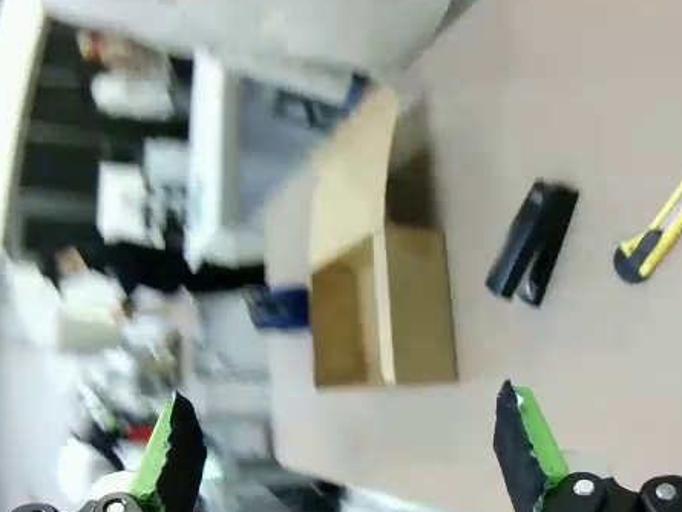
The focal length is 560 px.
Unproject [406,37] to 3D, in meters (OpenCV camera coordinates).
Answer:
(0.096, -0.314, 0.760)

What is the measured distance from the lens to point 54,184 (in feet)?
20.571

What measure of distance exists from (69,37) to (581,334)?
26.737ft

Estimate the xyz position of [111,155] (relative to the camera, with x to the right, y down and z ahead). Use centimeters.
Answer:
(-296.3, -128.0, 670.4)

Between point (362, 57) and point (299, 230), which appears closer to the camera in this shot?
point (362, 57)

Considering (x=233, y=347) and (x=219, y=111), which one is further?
(x=233, y=347)

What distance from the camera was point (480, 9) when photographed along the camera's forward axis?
620mm

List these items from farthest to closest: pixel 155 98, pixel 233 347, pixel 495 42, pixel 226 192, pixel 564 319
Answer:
1. pixel 155 98
2. pixel 233 347
3. pixel 226 192
4. pixel 495 42
5. pixel 564 319

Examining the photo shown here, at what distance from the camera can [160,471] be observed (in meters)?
0.104

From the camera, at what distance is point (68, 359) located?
5773 mm

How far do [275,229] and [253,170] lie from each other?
3412mm

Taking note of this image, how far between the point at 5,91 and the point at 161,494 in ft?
24.790

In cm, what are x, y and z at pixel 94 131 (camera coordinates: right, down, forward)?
(-323.2, -161.9, 670.0)

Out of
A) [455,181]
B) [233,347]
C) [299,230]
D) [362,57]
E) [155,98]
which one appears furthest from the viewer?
[155,98]

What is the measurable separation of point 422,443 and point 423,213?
302 millimetres

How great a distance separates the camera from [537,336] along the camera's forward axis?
526 millimetres

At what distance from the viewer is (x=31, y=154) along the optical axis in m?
6.230

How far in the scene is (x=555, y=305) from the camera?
50.4 centimetres

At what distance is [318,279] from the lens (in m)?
0.850

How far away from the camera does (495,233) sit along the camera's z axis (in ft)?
1.941

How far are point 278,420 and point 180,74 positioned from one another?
5.180 meters

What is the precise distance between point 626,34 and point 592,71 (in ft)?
0.165

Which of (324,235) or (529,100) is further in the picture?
(324,235)
